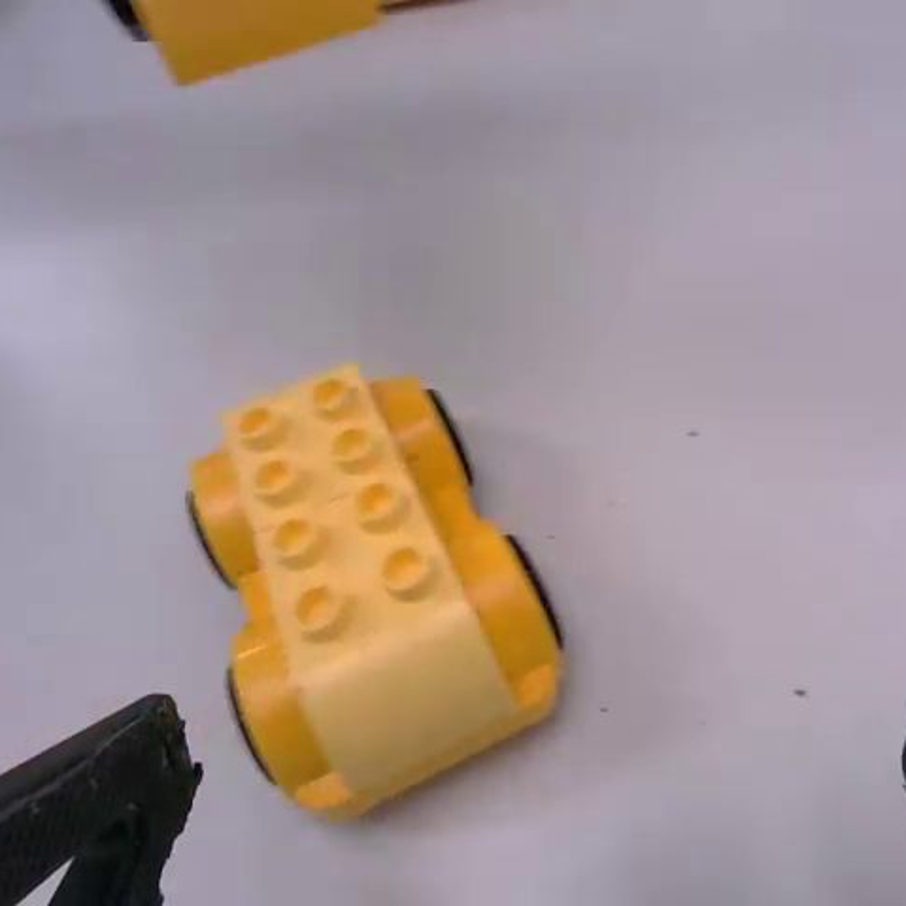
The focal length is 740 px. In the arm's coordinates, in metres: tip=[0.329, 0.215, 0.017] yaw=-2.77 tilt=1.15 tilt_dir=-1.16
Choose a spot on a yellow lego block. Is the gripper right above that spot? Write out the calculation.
Yellow lego block: pixel (399, 646)
Where the gripper would land: (572, 842)
Error right in the picture ≈ -0.027 m
Error up in the picture ≈ 0.024 m
Picture right, in the arm's axes = (cos(yaw), sin(yaw)) = (cos(-2.77), sin(-2.77)) = (-0.932, -0.363)
Picture up, in the arm's axes = (-sin(yaw), cos(yaw)) = (0.363, -0.932)
Move = error right · picture right + error up · picture up = -0.027 · (-0.932, -0.363) + 0.024 · (0.363, -0.932) = (0.034, -0.013) m
Goal = tip + move = (0.329, 0.215) + (0.034, -0.013) = (0.363, 0.202) m
Length of the move = √(0.034² + (-0.013)²) = 0.036 m
Lined up (within 0.02 m)? 0.036 ≥ 0.02, so no
